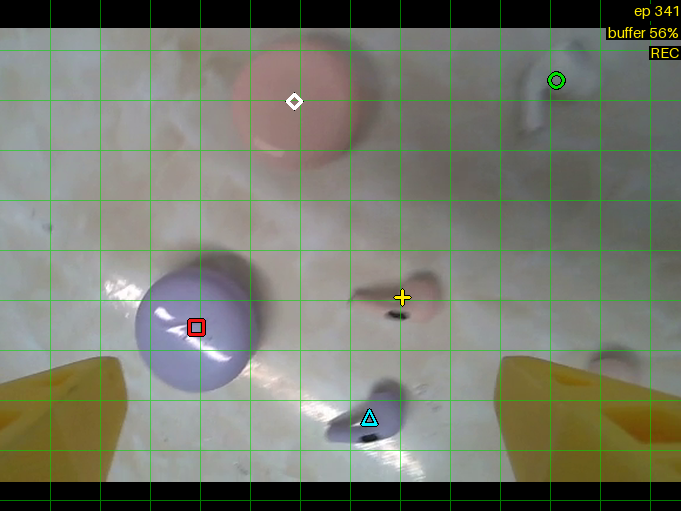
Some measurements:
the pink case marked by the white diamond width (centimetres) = 4.8
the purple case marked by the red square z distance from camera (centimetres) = 17.7
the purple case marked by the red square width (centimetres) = 4.8
